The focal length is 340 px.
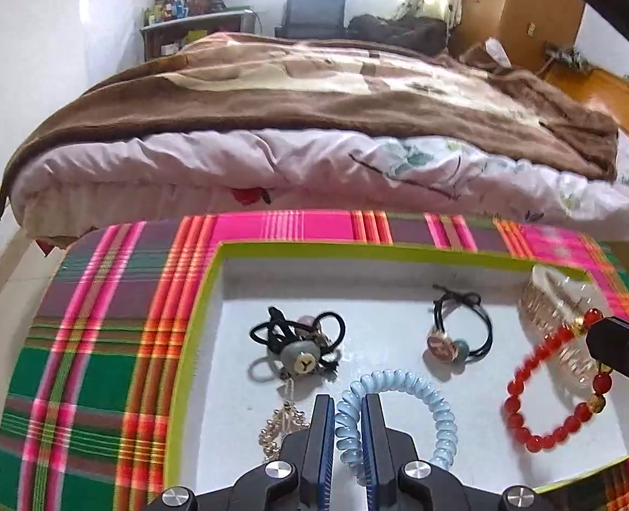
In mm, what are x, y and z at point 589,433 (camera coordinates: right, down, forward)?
(174, 105, 136)

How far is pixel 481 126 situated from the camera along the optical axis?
72.7 centimetres

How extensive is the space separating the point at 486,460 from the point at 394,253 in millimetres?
134

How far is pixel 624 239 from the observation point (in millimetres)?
573

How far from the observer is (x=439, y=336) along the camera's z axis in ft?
0.561

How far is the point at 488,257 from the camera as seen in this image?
20.6cm

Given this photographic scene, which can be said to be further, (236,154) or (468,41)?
(468,41)

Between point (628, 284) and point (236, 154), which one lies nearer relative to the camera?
point (628, 284)

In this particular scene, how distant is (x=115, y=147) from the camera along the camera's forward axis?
18.85 inches

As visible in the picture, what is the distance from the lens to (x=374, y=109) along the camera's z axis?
26.31 inches

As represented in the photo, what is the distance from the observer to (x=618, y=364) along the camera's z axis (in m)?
0.085

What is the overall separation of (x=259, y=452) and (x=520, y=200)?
58.7 centimetres

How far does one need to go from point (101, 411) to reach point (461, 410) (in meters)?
0.203

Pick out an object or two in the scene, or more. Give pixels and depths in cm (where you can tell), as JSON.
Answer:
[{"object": "shallow tray", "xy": [353, 253], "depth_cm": 20.7}, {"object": "red bead bracelet", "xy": [550, 399]}, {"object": "plaid-covered counter", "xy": [80, 371], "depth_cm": 16.4}, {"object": "pale blue spiral hair tie", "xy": [397, 415]}]

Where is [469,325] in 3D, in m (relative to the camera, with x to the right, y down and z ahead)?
(0.101, 0.043, 0.198)

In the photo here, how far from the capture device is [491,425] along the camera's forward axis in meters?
0.147

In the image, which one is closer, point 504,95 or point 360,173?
point 360,173

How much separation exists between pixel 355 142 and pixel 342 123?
2.50 inches
